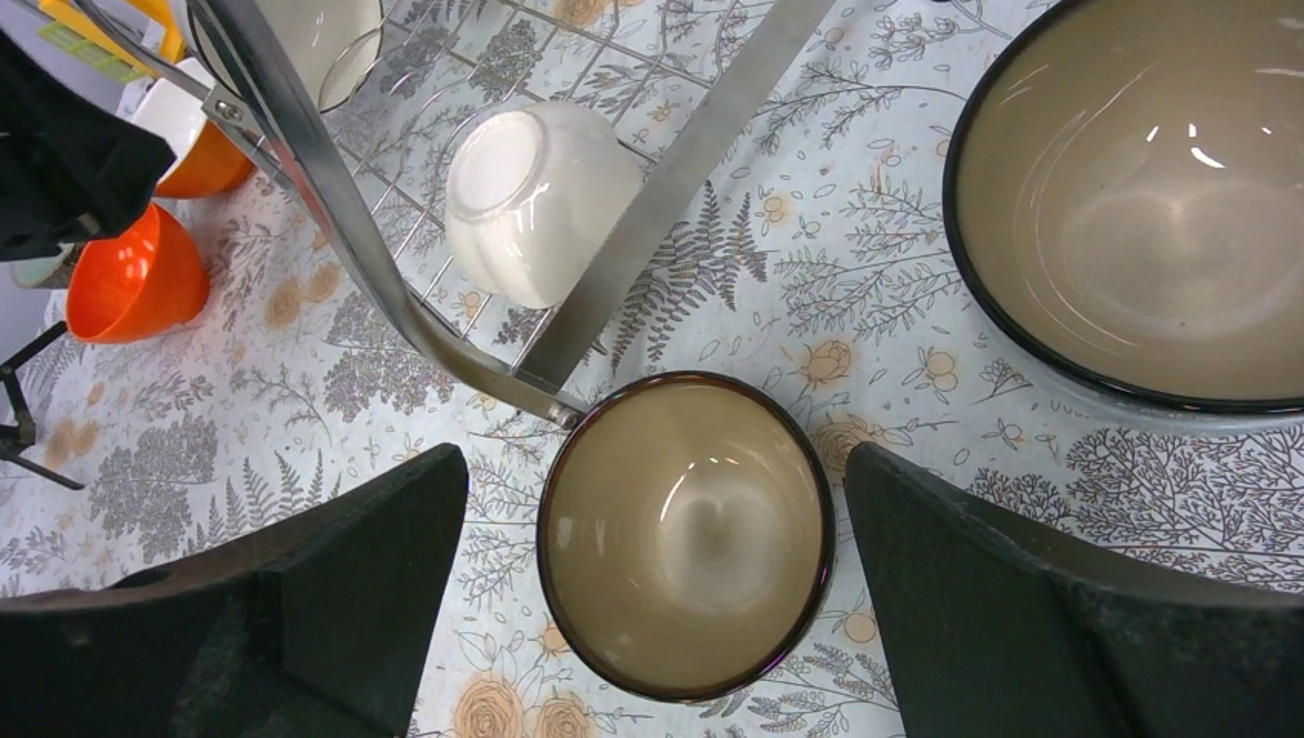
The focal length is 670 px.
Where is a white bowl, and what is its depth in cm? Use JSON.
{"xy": [529, 191], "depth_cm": 26.8}
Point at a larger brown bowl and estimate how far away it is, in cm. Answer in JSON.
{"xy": [1144, 202], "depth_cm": 20.9}
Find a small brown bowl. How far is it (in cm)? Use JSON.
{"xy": [685, 531], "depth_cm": 28.0}
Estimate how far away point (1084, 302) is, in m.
0.21
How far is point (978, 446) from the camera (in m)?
0.25
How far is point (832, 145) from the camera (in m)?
0.31
